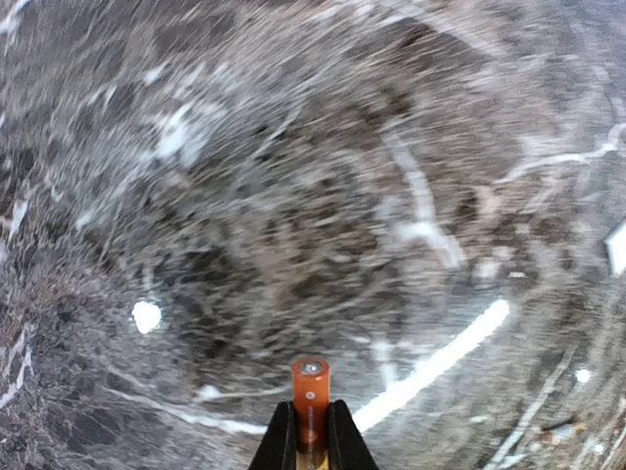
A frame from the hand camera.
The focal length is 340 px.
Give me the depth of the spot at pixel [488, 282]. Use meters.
0.152 meters
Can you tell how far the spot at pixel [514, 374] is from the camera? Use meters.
0.152 meters
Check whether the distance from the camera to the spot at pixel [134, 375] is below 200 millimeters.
yep
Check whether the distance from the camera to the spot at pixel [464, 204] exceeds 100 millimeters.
yep
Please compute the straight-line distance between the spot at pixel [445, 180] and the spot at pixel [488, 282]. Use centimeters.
5.6 centimeters
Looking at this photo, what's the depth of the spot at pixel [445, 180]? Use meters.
0.151 meters
